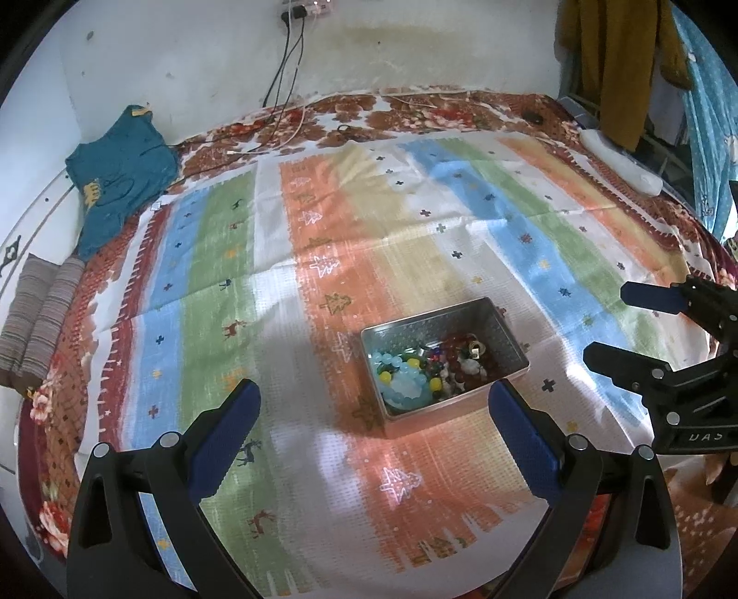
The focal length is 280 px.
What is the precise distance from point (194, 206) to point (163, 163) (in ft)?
1.081

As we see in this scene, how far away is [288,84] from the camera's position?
75.1 cm

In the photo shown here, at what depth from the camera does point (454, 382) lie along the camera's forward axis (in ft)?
0.934

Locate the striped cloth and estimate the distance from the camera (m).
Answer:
(323,240), 0.442 m

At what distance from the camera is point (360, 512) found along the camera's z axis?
0.196 m

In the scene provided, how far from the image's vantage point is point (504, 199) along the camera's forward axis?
0.493 m

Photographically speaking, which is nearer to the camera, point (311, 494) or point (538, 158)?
point (311, 494)

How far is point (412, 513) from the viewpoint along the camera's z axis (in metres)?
0.192

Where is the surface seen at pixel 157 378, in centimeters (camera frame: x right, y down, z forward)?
(-29.2, 10.1, 29.0)

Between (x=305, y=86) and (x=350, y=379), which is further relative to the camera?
(x=305, y=86)

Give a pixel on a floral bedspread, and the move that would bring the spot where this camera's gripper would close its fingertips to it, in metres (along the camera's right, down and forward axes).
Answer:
(414,108), offset (0.139, -0.708, 0.666)

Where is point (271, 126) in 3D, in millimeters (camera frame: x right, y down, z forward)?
(-337, -583, 755)

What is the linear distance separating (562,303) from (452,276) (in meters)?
0.173

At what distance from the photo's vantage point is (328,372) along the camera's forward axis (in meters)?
0.297

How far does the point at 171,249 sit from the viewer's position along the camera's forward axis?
450mm

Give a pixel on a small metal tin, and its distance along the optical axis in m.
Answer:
[502,329], 0.261 m

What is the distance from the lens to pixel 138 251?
46.1cm

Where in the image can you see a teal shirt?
(120, 171)

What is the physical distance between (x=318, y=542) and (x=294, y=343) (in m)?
0.217

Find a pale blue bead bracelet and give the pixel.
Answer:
(406, 383)

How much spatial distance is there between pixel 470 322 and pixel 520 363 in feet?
0.267
